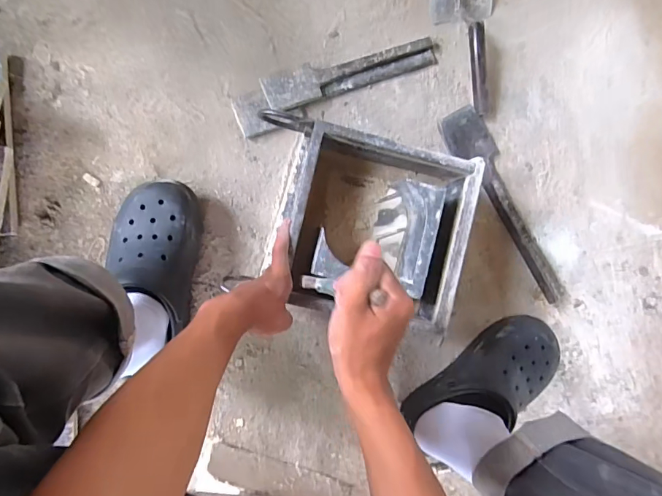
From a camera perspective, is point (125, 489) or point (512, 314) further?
point (512, 314)

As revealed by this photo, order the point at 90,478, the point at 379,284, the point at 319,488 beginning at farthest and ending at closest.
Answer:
the point at 319,488
the point at 379,284
the point at 90,478

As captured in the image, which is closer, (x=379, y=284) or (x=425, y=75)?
(x=379, y=284)

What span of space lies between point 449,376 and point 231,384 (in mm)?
323

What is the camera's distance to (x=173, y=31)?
0.646 metres

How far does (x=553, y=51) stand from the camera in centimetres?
72.6

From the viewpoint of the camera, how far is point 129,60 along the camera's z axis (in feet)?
2.075

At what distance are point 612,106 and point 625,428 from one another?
0.537 metres

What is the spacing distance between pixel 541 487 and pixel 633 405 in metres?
0.386

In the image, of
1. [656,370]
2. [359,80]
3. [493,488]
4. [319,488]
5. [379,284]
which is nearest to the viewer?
[379,284]

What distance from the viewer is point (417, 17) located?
0.700m

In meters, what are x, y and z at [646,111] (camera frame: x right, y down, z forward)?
(0.520, -0.225, 0.728)

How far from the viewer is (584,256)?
2.390 ft

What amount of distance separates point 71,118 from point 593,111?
0.806 metres

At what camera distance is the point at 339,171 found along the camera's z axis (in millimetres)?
623

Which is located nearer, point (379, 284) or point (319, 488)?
point (379, 284)

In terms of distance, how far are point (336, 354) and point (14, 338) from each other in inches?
8.98

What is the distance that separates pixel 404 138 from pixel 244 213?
27.7 cm

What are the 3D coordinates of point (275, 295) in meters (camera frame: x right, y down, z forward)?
(-0.061, 0.051, 0.476)

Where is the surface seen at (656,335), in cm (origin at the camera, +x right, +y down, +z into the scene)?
(55.1, 14.9, 74.7)

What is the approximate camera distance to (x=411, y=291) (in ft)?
1.839

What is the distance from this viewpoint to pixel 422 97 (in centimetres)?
69.8

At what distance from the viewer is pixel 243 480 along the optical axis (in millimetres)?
564
